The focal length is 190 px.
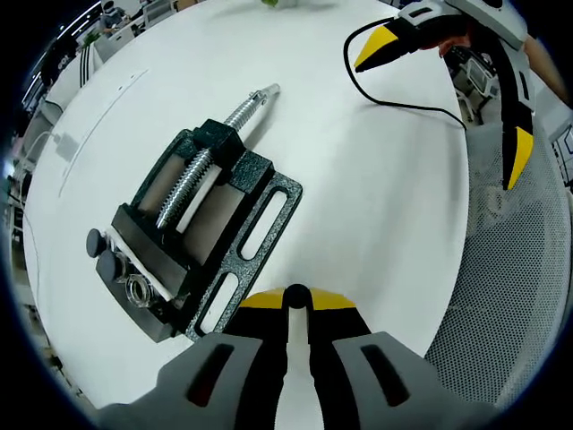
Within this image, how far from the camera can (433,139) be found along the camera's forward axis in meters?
0.182

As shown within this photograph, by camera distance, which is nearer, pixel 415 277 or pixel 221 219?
pixel 221 219

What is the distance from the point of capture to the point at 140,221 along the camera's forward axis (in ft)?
0.310

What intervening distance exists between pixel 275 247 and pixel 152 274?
0.288ft

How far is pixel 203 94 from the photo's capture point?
0.180m

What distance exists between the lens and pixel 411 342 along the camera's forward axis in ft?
0.385

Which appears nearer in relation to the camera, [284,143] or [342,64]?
[284,143]

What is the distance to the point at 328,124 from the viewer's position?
0.172m

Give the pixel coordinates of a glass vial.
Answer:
[139,288]

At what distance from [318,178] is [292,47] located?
0.239 m

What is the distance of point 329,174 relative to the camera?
15.6 cm

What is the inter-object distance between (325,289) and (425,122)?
0.241m

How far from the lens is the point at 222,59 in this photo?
204mm

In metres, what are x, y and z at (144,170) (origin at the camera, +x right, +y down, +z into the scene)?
(-0.154, -0.040, 0.149)

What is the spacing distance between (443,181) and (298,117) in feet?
0.578

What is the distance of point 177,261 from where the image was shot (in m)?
0.089

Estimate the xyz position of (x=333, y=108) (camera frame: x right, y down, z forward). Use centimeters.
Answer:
(4.2, -10.7, 17.9)

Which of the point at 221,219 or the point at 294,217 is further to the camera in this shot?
the point at 294,217
